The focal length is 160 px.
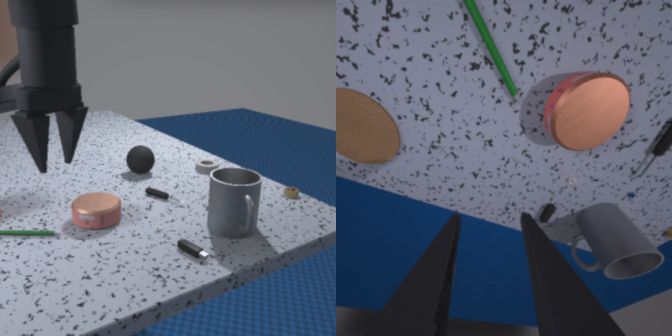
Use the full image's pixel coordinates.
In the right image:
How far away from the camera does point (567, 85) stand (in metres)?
0.170

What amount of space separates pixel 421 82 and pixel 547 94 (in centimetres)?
14.6

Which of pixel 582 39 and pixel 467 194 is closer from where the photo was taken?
pixel 582 39

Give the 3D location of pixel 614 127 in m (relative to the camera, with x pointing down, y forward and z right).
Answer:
(-0.046, 0.190, 0.124)

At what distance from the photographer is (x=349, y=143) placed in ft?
0.652

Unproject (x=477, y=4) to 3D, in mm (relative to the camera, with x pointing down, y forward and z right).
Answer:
(-150, 146, -24)

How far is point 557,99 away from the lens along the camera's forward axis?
0.172 meters

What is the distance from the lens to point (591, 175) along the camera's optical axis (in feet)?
0.896

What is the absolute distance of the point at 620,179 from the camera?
283 millimetres

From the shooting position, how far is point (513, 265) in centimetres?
234.0

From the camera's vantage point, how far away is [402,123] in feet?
0.641

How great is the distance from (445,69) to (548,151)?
16.8 cm

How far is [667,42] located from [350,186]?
6.403 feet

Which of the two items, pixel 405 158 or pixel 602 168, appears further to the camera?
pixel 602 168

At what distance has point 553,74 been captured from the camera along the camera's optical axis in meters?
0.185

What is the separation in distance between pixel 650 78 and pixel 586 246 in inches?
13.83
